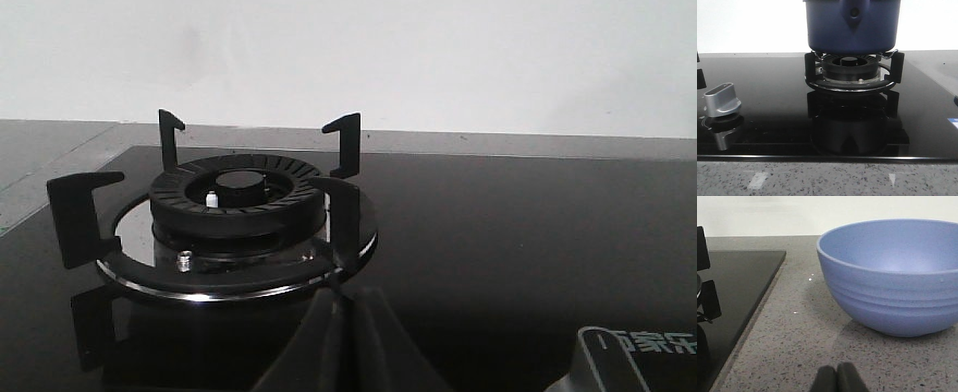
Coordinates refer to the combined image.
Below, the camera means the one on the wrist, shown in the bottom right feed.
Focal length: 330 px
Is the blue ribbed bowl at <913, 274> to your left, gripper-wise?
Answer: No
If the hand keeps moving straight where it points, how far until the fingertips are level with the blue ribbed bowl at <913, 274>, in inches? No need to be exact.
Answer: About 4 in
